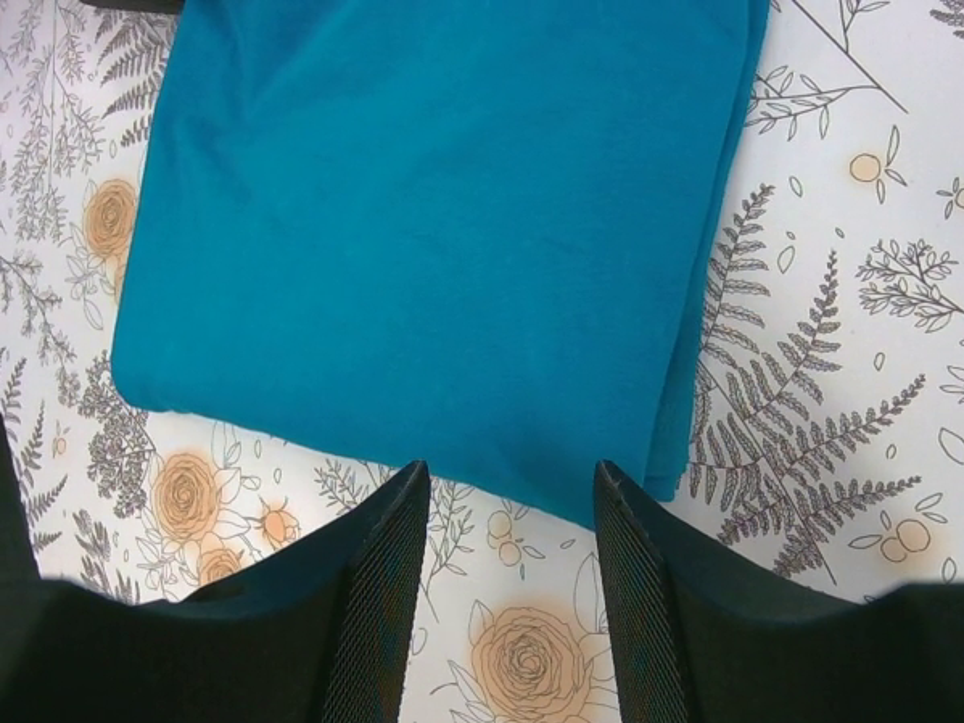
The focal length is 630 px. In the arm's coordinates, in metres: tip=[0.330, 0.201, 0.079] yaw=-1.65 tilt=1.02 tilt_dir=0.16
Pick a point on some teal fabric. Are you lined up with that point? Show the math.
Teal fabric: pixel (427, 221)
Going straight down, the gripper lands at: (572, 471)
Offset right in the image ≈ -0.050 m
Offset up in the image ≈ 0.085 m
Image right, in the arm's axes = (cos(yaw), sin(yaw)) = (cos(-1.65), sin(-1.65)) = (-0.079, -0.997)
Image up, in the arm's axes = (-sin(yaw), cos(yaw)) = (0.997, -0.079)
Move = offset right · image right + offset up · image up = -0.050 · (-0.079, -0.997) + 0.085 · (0.997, -0.079) = (0.089, 0.043) m
Target = tip + move = (0.330, 0.201) + (0.089, 0.043) = (0.419, 0.244) m
Distance to move = √(0.089² + 0.043²) = 0.099 m
Lined up (within 0.02 m)? 0.099 ≥ 0.02, so no
